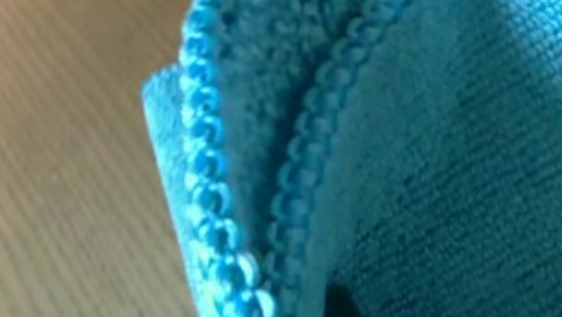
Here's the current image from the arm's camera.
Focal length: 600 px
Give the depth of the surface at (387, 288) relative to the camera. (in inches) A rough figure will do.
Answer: 5 inches.
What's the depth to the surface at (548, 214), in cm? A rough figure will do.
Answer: 12 centimetres.
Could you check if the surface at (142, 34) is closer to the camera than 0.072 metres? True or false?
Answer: False.
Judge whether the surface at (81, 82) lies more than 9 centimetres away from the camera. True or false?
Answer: True.
